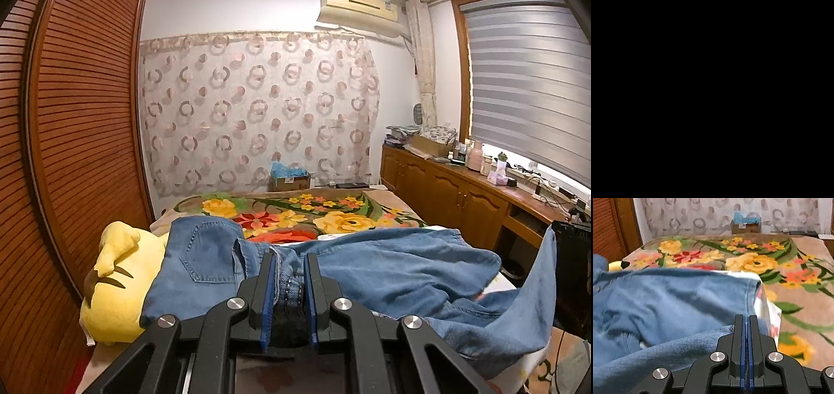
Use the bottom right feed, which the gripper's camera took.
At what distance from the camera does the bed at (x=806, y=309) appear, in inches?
roughly 27.5 inches

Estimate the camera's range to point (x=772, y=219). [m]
roughly 1.894 metres

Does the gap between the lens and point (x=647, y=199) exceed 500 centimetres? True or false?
false

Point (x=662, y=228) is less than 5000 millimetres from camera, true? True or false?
true

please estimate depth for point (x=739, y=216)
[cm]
roughly 194.0 centimetres

